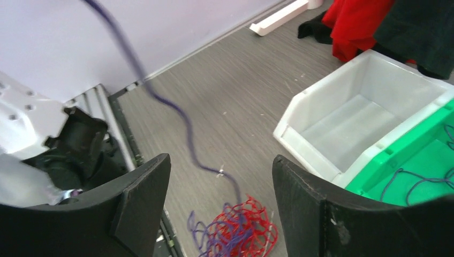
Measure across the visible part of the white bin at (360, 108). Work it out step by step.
Real size ≈ 18.6 cm
Opposite edges: (297, 159), (410, 67)
Size in pixels = sqrt((410 - 297)^2 + (159 - 67)^2) = 146 px
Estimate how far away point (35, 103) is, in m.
0.25
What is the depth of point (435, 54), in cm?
21.3
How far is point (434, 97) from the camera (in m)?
0.28
